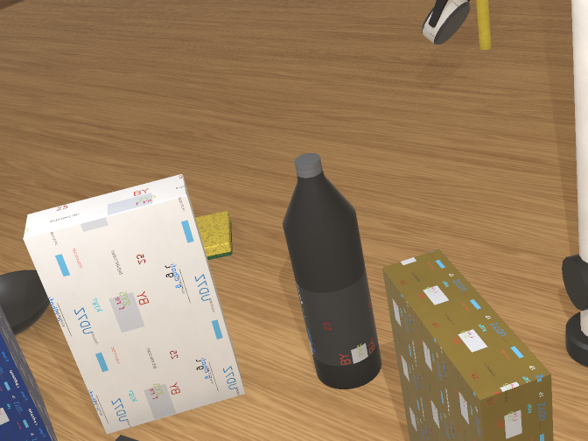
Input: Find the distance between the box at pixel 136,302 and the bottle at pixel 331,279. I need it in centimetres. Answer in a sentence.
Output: I'd say 23.2 centimetres.
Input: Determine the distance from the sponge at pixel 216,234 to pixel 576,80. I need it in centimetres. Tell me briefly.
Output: About 71.1 centimetres.
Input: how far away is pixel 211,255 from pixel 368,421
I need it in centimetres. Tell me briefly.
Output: Estimated: 48.1 centimetres.
